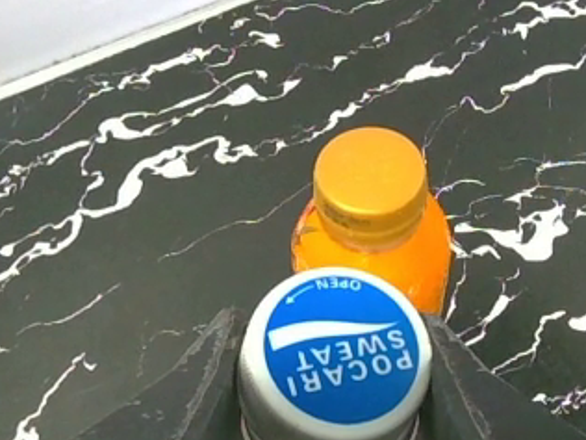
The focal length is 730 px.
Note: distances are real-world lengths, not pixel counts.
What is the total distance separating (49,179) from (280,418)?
1.127 ft

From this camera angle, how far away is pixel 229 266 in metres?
0.374

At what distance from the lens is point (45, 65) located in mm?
533

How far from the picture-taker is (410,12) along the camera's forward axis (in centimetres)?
46.2

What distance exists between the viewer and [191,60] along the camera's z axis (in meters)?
0.459

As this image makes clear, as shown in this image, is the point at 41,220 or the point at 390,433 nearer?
the point at 390,433

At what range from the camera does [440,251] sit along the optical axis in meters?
0.274

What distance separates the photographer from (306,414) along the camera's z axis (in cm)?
10.6

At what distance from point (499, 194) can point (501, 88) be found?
75mm

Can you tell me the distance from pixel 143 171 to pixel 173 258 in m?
0.062

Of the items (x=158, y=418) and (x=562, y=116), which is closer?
(x=158, y=418)

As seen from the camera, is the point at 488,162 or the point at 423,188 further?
the point at 488,162

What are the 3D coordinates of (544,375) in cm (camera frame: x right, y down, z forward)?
(11.5, 7.1, 32.3)

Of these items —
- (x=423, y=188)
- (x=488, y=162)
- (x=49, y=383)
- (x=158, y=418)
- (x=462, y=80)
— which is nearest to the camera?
(x=158, y=418)

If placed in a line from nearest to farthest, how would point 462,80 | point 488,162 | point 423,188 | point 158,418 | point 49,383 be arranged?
1. point 158,418
2. point 423,188
3. point 49,383
4. point 488,162
5. point 462,80

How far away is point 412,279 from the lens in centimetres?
26.8

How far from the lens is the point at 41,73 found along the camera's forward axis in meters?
0.480

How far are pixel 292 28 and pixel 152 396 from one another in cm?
39.2

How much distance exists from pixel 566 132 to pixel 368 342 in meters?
0.325

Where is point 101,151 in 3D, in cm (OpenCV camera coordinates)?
(-10.9, -3.9, 42.6)

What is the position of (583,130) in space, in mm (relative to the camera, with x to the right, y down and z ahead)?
(162, -50, 397)

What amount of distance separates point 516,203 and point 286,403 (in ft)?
0.969

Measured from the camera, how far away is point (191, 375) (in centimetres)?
11.2
